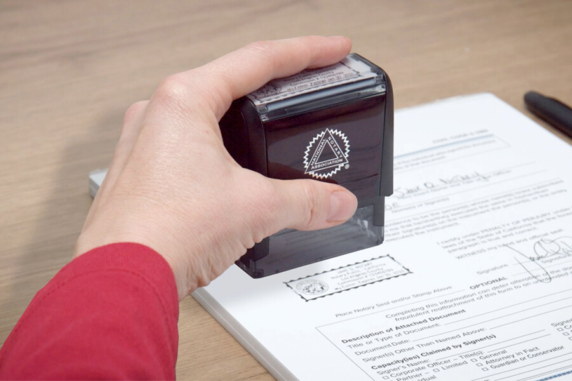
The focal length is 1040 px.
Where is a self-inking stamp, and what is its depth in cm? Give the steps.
Pixel: (319, 150)
Opposite edges: (302, 265), (332, 65)
Size in the image = sqrt((332 - 302)^2 + (265 - 65)^2) = 202 px
True size: about 8.7 cm
Depth = focal length * true size / size in the image = 1040 * 8.7 / 202 = 44.8 cm
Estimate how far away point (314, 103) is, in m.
0.44
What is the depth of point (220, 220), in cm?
41.2
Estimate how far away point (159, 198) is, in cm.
40.0
